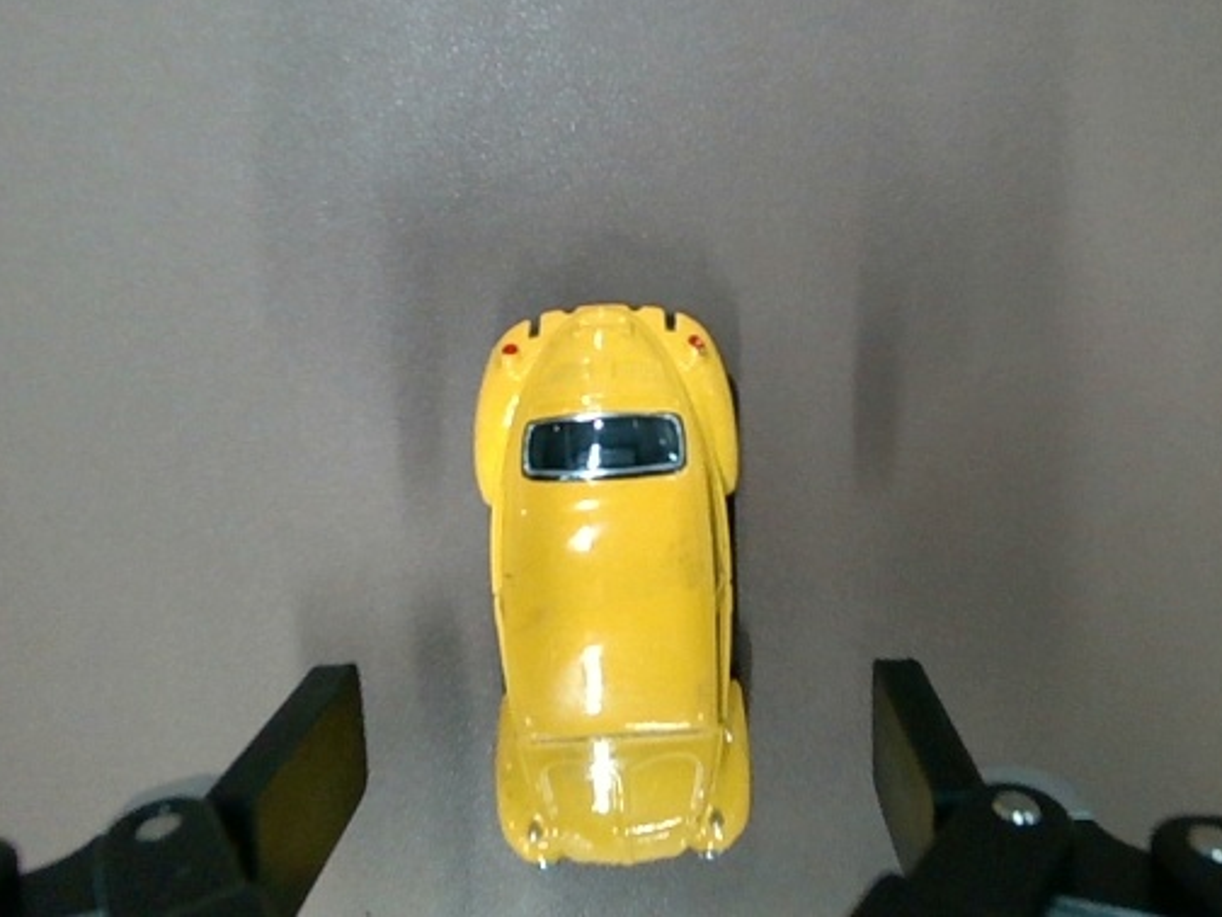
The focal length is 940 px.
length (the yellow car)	4 inches
